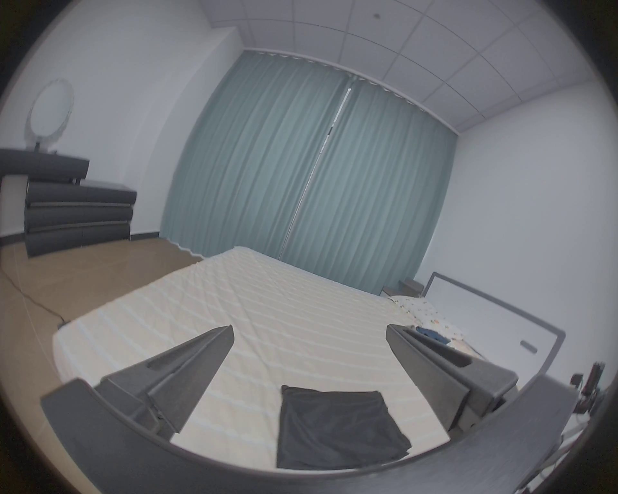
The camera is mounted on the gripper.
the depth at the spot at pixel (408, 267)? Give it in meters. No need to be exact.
about 1.92 m

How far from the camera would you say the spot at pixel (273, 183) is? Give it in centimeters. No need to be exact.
about 171 cm

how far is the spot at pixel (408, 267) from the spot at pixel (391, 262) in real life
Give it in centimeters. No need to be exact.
about 29 cm

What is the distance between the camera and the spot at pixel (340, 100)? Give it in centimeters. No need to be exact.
about 156 cm

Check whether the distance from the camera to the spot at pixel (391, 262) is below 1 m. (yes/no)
no

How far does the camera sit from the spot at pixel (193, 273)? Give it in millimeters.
about 682 mm

